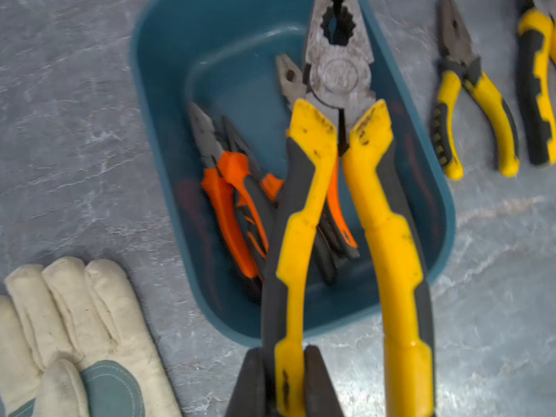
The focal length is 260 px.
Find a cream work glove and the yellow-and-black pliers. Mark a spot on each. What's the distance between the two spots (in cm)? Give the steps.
Cream work glove: at (62, 341), depth ≈ 21.8 cm
Yellow-and-black pliers: at (548, 36), depth ≈ 21.0 cm
Offset across the image ≈ 45.9 cm
Depth offset = 21.8 − 21.0 = 0.8 cm
Distance = √(offset across the image² + depth offset²) = √(45.9² + 0.8²) = 45.9 cm
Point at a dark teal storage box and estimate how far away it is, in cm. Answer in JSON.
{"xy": [210, 33], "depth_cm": 22.5}
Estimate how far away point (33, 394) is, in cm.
21.3
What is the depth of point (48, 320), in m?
0.219
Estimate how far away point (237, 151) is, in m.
0.225
